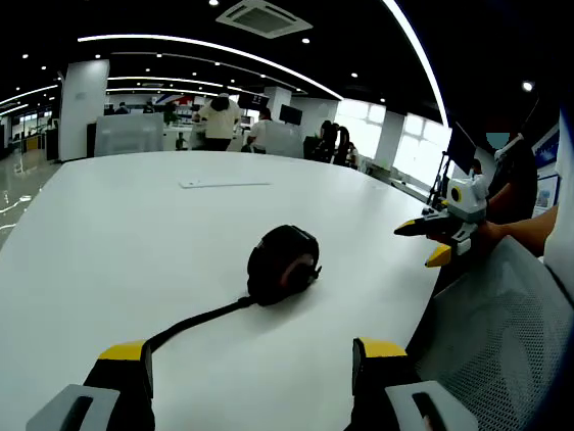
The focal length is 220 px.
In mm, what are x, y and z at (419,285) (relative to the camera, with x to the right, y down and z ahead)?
(264, 128, 354)

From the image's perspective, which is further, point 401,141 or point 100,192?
point 401,141

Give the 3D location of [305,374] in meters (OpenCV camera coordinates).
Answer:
(0.022, 0.145, 0.162)

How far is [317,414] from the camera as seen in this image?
0.408ft

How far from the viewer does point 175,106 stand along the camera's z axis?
537.7 cm

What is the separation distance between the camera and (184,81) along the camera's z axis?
5.27 meters

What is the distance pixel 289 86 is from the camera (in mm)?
6083

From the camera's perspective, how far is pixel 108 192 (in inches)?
15.57

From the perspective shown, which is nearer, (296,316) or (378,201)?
(296,316)

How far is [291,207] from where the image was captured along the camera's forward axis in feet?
1.80

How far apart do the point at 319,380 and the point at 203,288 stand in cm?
16.4

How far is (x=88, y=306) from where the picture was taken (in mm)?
143

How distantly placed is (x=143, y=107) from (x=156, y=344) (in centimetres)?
708.8

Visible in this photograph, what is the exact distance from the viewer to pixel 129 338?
138 millimetres

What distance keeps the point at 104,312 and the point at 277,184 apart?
0.63m

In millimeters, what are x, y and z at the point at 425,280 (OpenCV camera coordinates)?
(298, 127, 379)

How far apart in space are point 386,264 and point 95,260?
0.50 m

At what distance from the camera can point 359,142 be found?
6.01 m

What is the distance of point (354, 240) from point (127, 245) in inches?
17.16

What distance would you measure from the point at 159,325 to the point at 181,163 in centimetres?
69.8

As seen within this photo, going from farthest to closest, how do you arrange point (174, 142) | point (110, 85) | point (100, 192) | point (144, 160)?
point (110, 85) > point (174, 142) > point (144, 160) > point (100, 192)

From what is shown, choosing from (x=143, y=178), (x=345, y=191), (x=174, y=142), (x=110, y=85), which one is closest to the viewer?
(x=143, y=178)
